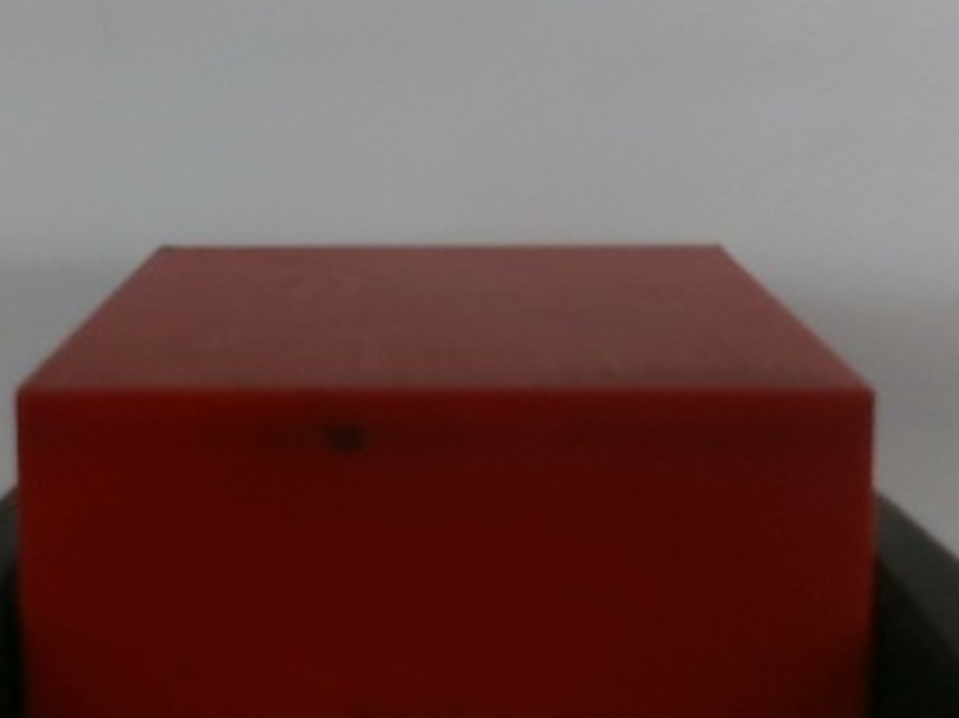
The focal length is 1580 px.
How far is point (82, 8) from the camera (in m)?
0.172
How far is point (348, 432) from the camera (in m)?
0.090
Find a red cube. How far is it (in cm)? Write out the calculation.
Position in the image: (446, 485)
Endpoints: (22, 532), (869, 532)
Size in the image = 869 − 22 = 847 px
Real size ≈ 5.3 cm
Distance = focal length × real size ÷ size in the image = 1580 × 5.3 ÷ 847 = 9.9 cm
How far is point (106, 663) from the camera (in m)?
0.092
